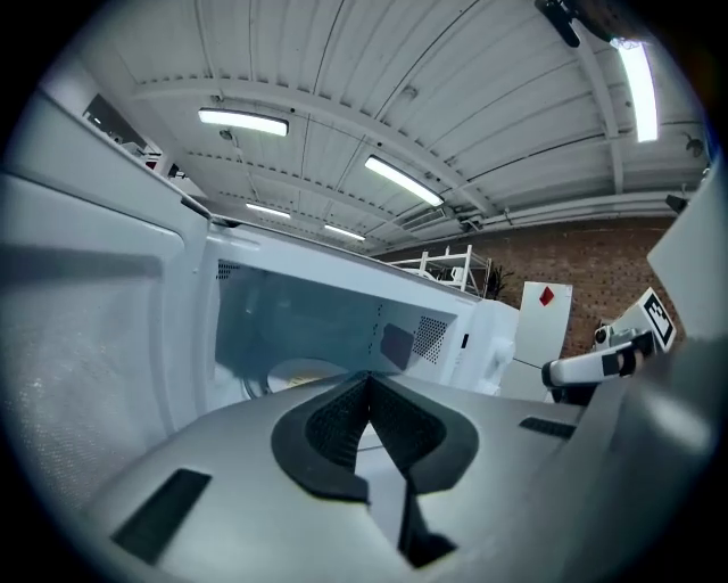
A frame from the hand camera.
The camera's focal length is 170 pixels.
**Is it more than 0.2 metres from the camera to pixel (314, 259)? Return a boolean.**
false

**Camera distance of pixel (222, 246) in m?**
0.11 metres

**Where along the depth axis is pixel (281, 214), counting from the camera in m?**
3.96 metres

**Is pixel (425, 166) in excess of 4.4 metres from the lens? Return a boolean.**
false

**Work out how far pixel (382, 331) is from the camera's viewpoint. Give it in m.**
0.39 metres

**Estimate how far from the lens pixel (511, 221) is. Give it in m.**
1.94 metres

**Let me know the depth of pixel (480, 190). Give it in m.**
2.08 metres

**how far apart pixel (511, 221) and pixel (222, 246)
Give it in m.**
3.06 metres

